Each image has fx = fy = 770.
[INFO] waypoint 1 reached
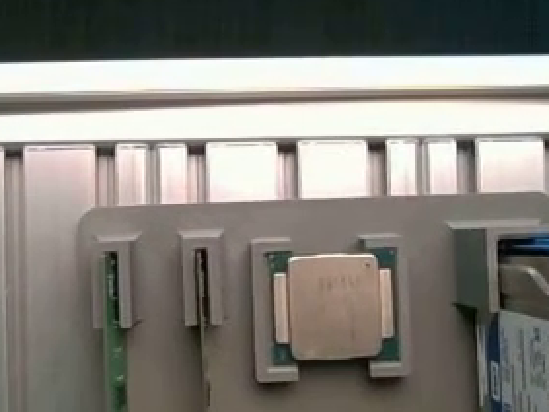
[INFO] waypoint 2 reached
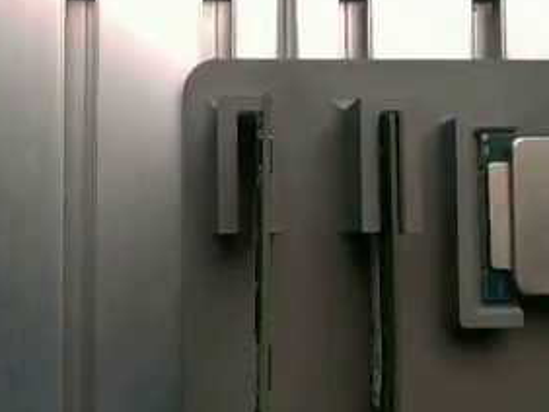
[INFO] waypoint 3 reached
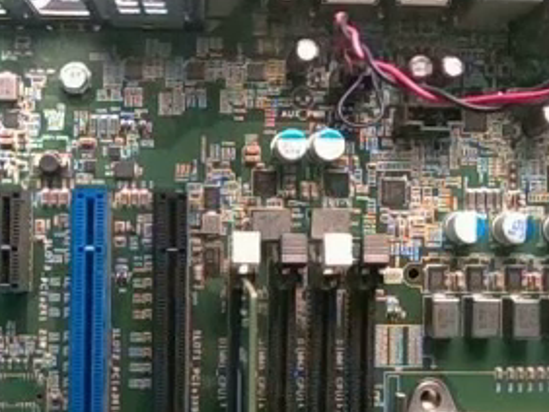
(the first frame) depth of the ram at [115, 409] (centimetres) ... 30
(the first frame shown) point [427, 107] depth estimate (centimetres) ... 35
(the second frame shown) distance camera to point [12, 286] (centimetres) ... 21
